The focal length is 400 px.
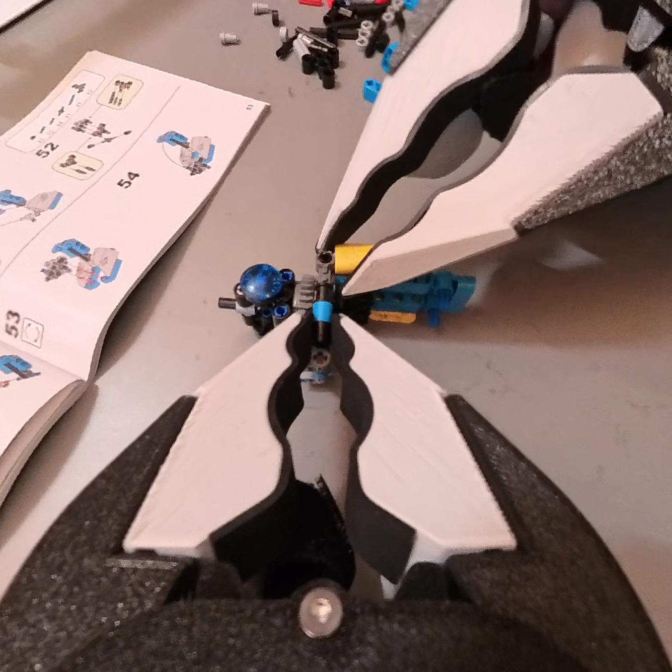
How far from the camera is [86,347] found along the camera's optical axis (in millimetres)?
172

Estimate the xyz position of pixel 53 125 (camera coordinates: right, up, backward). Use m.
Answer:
(-0.164, 0.120, -0.232)

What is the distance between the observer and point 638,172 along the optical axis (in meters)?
0.105

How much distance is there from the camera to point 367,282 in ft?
0.495

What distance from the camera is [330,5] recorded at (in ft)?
0.893

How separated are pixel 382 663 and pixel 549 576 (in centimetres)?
2.9

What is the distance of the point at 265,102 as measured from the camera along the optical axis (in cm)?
24.3

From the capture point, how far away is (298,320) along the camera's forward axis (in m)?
0.125

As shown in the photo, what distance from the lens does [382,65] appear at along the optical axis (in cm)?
25.0

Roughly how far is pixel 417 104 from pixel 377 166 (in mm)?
21

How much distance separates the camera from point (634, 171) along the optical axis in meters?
0.105

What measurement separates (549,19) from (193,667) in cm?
18.0

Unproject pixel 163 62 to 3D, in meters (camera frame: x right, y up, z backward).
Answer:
(-0.109, 0.170, -0.256)

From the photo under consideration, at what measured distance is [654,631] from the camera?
0.053 m

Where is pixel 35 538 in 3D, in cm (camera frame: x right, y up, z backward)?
(-12.0, -8.1, -15.2)
